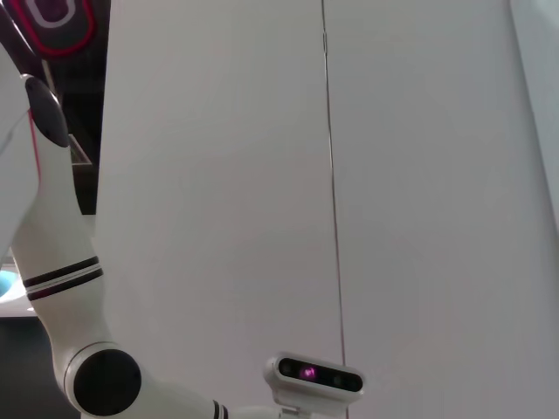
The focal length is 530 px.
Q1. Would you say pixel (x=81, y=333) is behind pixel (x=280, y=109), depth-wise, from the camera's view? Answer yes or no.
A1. no

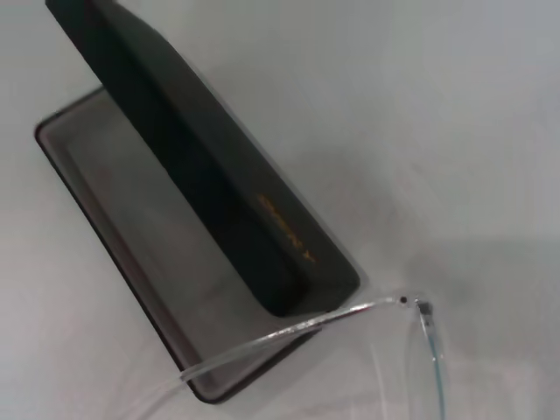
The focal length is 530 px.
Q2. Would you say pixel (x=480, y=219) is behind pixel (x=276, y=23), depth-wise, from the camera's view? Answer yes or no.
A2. no

